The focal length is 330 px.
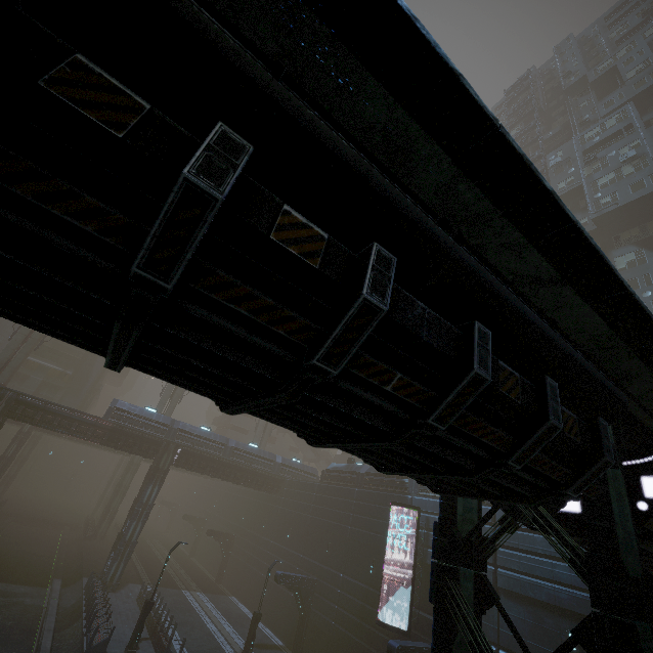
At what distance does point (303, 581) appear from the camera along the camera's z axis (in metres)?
25.8

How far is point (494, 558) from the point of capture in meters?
17.3

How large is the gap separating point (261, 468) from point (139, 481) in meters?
59.8

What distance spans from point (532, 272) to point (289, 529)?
3610 cm

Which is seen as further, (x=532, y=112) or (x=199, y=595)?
(x=532, y=112)

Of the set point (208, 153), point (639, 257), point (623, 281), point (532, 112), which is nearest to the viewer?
point (208, 153)

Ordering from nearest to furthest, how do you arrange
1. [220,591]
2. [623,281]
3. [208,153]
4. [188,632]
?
[208,153], [623,281], [188,632], [220,591]

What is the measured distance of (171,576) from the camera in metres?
35.6

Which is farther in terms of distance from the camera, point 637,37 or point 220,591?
point 637,37

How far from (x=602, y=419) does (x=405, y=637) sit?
22322mm

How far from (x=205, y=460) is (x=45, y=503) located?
158ft

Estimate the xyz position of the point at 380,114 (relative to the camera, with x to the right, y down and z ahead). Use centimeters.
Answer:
(43, -171, 265)

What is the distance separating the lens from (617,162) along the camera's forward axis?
3509cm

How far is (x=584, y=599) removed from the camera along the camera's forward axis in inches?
548

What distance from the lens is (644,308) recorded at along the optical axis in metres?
3.63

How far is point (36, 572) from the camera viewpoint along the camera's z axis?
98.4 ft

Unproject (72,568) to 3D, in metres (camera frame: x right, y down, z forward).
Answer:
(-25.12, 23.89, 32.29)

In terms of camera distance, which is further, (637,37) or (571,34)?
(571,34)

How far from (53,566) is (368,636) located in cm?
3177

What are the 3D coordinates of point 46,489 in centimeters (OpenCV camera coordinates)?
(-5833, 3400, 6814)

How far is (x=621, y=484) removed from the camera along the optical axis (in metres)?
5.25

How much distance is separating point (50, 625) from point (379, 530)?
71.0ft

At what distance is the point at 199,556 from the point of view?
46386 mm
